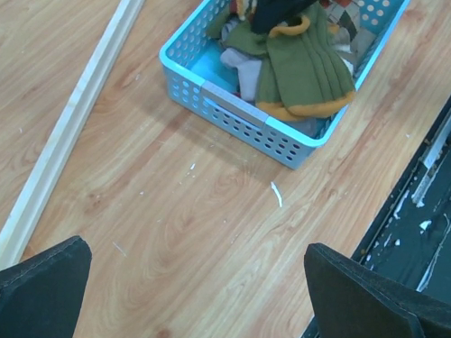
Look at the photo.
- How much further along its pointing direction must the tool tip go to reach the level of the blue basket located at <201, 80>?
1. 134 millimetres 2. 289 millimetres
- 2
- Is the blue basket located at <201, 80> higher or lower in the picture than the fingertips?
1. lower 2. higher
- 2
